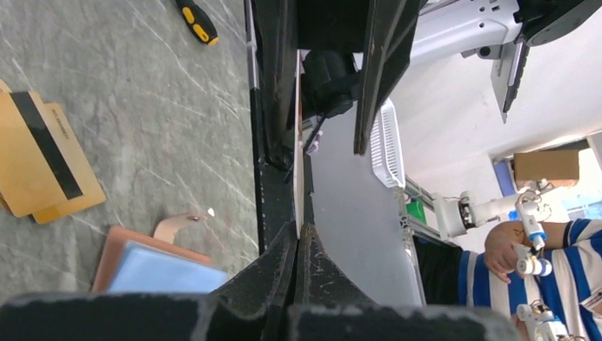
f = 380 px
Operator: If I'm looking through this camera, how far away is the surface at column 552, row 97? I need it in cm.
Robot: Roughly 177.2 cm from the viewpoint.
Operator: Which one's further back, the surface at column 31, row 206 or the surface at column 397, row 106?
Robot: The surface at column 397, row 106 is deeper.
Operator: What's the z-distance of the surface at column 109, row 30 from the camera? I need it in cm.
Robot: Its depth is about 37.7 cm.
